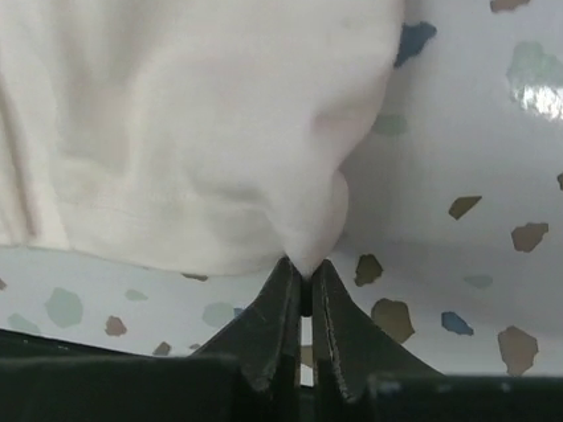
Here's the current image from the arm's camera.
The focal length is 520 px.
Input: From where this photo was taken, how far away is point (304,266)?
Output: 13.3 cm
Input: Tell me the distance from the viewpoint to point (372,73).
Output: 12.8 cm
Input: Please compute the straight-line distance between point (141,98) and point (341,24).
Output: 6.2 cm
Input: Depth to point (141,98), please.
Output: 15.2 cm
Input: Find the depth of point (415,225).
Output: 15.2 cm
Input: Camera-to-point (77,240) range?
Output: 17.9 cm
